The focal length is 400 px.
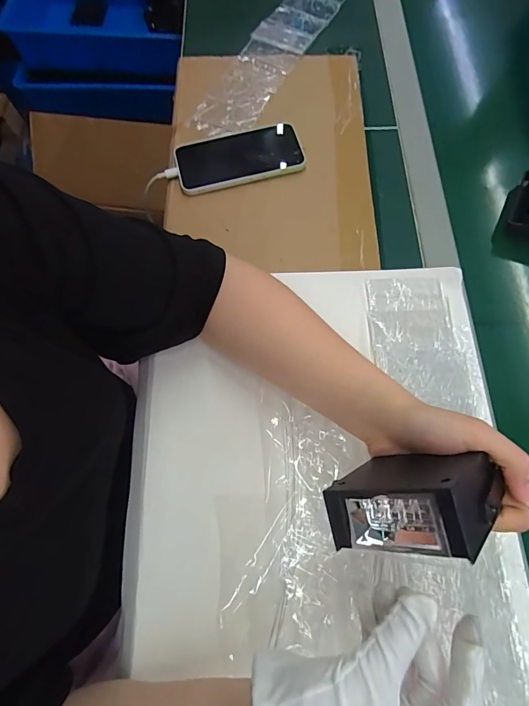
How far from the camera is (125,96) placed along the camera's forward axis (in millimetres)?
981

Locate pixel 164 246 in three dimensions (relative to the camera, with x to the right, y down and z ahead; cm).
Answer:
(-9.1, -9.6, 36.3)

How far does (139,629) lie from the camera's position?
339 millimetres

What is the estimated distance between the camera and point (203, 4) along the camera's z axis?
84.6 centimetres

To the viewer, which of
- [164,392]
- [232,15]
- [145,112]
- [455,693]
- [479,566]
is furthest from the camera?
[145,112]

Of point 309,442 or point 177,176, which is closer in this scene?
point 309,442

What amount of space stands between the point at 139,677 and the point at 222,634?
7.2 cm

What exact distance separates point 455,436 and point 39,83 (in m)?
1.297

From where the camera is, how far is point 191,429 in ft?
1.325

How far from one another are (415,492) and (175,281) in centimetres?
26.5

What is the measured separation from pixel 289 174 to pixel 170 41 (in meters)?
0.678

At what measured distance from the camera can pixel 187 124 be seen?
57.6cm

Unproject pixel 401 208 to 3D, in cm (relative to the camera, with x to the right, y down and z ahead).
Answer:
(21.6, -22.8, 63.5)

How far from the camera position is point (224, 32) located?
86.8 centimetres

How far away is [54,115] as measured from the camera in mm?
1023

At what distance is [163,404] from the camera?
0.410 m

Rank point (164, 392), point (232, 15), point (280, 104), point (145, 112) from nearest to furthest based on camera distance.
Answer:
point (164, 392) → point (280, 104) → point (232, 15) → point (145, 112)

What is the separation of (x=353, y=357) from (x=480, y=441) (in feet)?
0.369

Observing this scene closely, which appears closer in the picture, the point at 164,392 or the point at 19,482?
the point at 19,482

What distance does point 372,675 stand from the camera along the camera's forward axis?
222mm

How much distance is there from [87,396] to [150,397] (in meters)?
0.098

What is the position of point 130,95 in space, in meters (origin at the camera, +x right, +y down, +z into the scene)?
(-0.326, -0.626, 0.979)

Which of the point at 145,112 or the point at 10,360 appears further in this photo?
the point at 145,112
